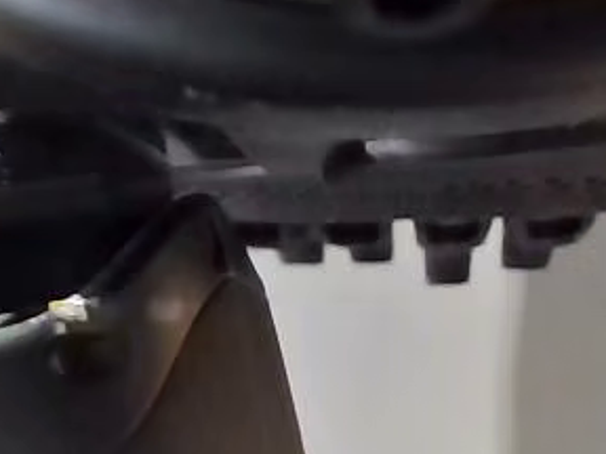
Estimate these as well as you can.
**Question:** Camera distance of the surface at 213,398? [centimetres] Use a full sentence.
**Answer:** From the viewpoint of this photo, the surface at 213,398 is 6.5 centimetres away.

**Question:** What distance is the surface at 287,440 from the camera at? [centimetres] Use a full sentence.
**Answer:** Measured from the camera, the surface at 287,440 is 7.8 centimetres away.

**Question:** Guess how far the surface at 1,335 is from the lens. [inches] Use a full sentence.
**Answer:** The estimated depth of the surface at 1,335 from the camera is 2.2 inches.

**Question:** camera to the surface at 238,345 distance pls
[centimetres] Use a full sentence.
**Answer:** Seen from the camera, the surface at 238,345 lies at a depth of 7.1 centimetres.

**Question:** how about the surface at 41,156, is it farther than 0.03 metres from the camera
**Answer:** yes

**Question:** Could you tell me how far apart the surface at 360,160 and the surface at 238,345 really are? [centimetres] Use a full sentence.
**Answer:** The real-world distance between the surface at 360,160 and the surface at 238,345 is approximately 2.5 centimetres.

